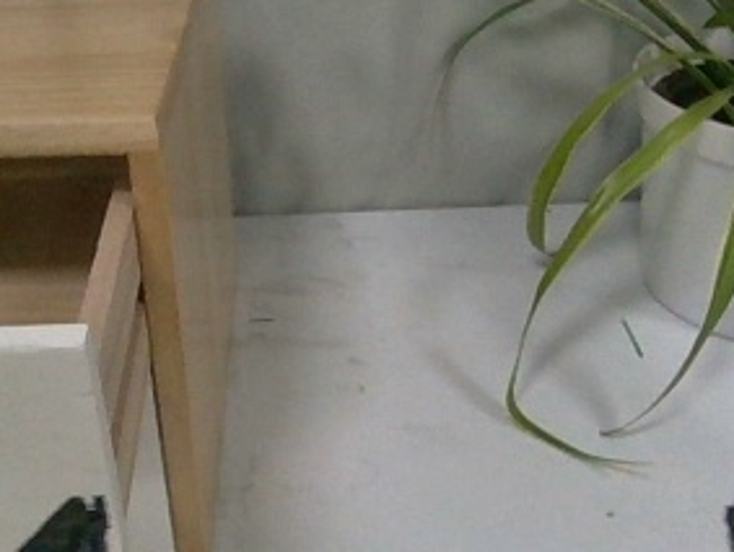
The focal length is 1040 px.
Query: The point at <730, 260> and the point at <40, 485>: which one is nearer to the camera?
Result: point at <40, 485>
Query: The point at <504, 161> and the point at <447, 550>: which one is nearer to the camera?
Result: point at <447, 550>
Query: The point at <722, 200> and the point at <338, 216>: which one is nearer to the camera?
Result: point at <722, 200>
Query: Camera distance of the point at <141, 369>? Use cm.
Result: 34.5
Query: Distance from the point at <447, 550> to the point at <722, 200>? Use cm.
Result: 24.5
